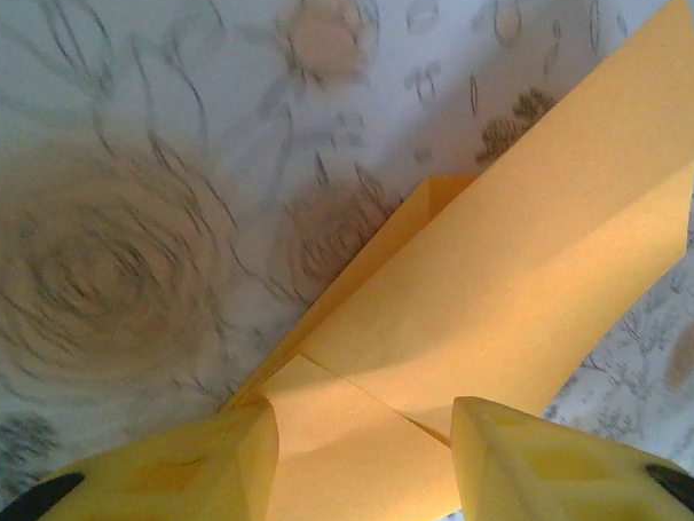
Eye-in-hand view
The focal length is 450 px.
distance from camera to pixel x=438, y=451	12.5 centimeters.
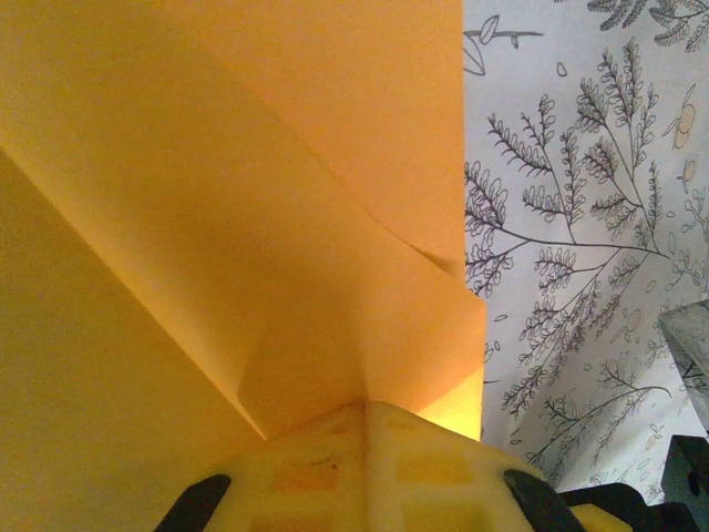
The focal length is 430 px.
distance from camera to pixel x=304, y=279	7.4 centimeters.
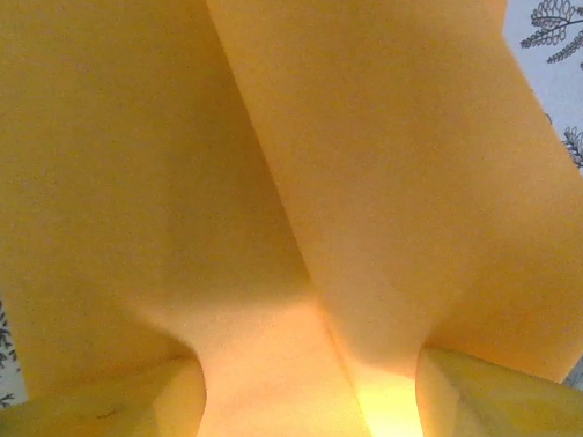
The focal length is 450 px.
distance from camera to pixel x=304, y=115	8.0 centimeters.
